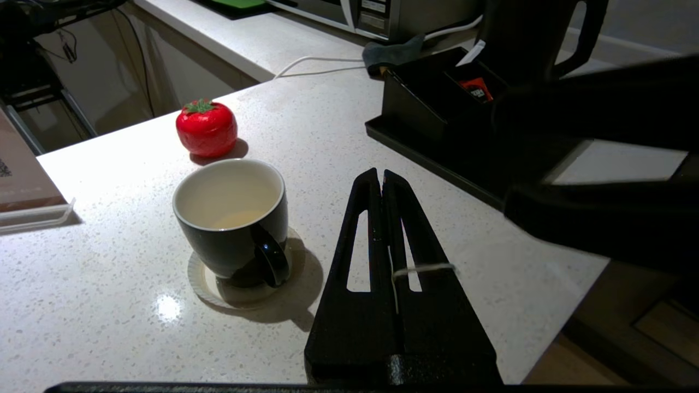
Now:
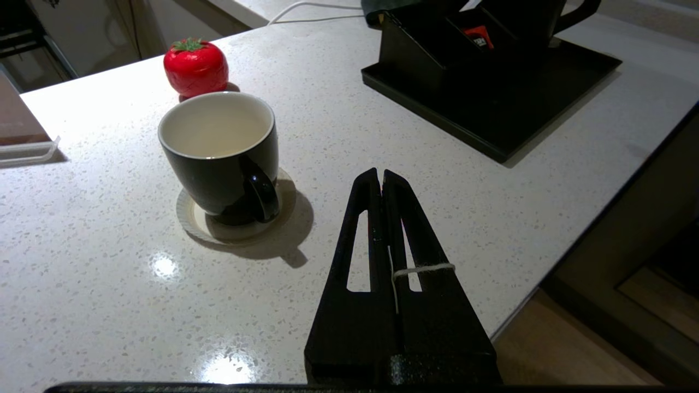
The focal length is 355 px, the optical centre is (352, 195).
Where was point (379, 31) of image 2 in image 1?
[381, 82]
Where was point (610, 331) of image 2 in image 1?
[630, 369]
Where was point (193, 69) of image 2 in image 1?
[204, 129]
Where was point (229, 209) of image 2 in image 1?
[240, 273]
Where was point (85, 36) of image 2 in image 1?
[99, 86]
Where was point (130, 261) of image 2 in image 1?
[141, 328]
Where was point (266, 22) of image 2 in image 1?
[272, 76]
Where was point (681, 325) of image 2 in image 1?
out of view
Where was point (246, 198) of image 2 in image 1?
[256, 264]
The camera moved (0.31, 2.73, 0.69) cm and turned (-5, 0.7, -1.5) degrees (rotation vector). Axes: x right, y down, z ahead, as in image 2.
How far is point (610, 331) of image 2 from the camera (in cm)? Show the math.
Same point in image 1: (630, 369)
Lens distortion: small
Corrected for the turn = (630, 369) rotated by (5, -0.7, 1.5) degrees = (609, 337)
Disparity in y = 337 − 331 = 6 px, too small to triangulate
Estimated depth ≈ 107.2 cm
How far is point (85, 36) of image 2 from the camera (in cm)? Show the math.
Same point in image 1: (99, 86)
Lens distortion: small
Corrected for the turn = (99, 86) rotated by (5, -0.7, 1.5) degrees = (87, 43)
Disparity in y = 43 − 36 = 7 px, too small to triangulate
Estimated depth ≈ 137.1 cm
